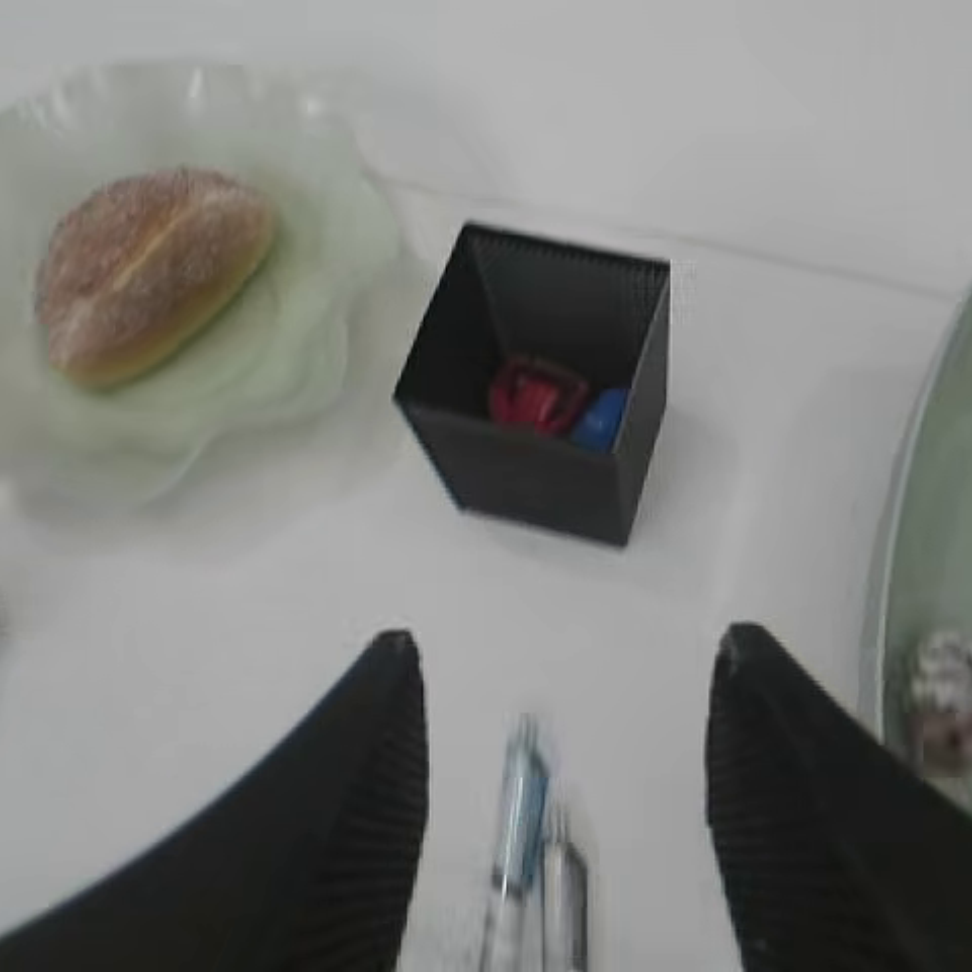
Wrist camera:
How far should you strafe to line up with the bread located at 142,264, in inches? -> Left 6.3 inches.
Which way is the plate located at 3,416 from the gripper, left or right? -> Left.
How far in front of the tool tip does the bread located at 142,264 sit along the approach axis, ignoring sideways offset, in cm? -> ~29.8 centimetres.
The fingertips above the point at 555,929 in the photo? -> Yes.
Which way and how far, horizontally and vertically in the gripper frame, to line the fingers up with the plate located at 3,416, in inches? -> Left 8.9 inches and down 3.4 inches.
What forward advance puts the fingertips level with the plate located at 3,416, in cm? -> ~29.0 centimetres.
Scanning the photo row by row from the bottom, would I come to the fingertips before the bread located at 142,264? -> Yes.
